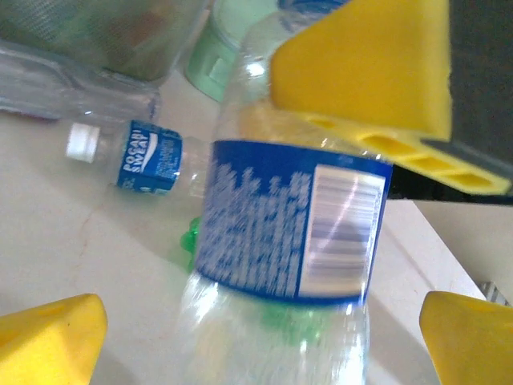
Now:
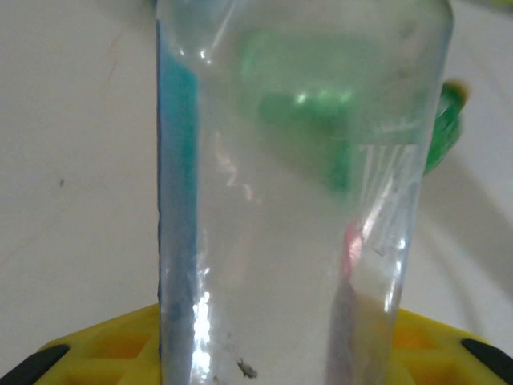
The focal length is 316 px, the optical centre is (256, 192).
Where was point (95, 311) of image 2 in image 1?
out of view
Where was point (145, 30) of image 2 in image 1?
[111, 210]
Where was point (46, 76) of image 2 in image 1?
[26, 264]
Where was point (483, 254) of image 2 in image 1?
[388, 359]
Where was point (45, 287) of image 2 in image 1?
out of view
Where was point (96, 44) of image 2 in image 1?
[70, 228]
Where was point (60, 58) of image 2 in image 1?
[39, 245]
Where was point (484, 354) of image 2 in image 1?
on the gripper
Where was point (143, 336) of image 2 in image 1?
on the gripper
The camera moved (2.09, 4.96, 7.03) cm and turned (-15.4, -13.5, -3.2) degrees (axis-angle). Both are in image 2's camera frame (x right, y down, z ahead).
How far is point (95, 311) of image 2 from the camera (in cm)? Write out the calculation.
Same point in image 1: out of view, so can't triangulate
Depth by eye ≈ 16.9 cm
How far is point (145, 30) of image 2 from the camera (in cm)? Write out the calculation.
Same point in image 1: (111, 210)
Lens distortion: small
Without the rotation = (111, 210) rotated by (15.4, 13.5, 3.2) degrees = (193, 120)
Shift in y = 120 - 30 = 90 px
Pixels from centre = 120 - 192 = -72 px
Depth = (focal length · move down - pixels from centre · move ahead) / shift = (316 · 4.96 - (-72) · 7.03) / 90 = (1567.36 - (-506.16)) / 90 = 2073.52 / 90 = 23.0 cm
